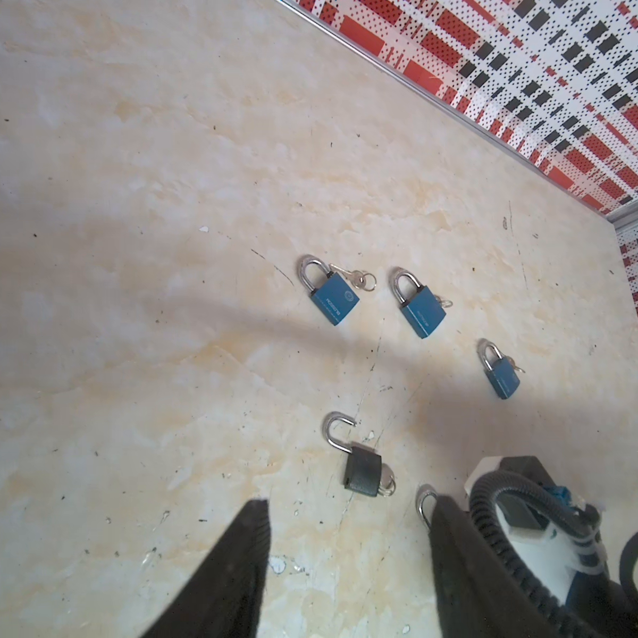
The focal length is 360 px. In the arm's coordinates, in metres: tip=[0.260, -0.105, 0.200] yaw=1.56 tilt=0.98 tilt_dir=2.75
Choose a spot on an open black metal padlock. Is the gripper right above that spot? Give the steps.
Open black metal padlock: at (363, 471)
Going straight down, the gripper lands at: (209, 502)
Offset right in the picture ~ 0.118 m
Offset up in the picture ~ 0.019 m
Picture right, in the arm's axes = (cos(yaw), sin(yaw)) = (cos(1.56), sin(1.56)) = (0.011, 1.000)
Picture up, in the arm's axes = (-sin(yaw), cos(yaw)) = (-1.000, 0.011)
Move = offset right * picture right + offset up * picture up = 0.118 * (0.011, 1.000) + 0.019 * (-1.000, 0.011) = (-0.018, 0.118) m
New position = tip + move = (0.260, -0.105) + (-0.018, 0.118) = (0.242, 0.013) m
Length of the move = sqrt((-0.018)**2 + 0.118**2) = 0.119 m
Lined up (within 0.02 m)? 0.119 >= 0.02, so no
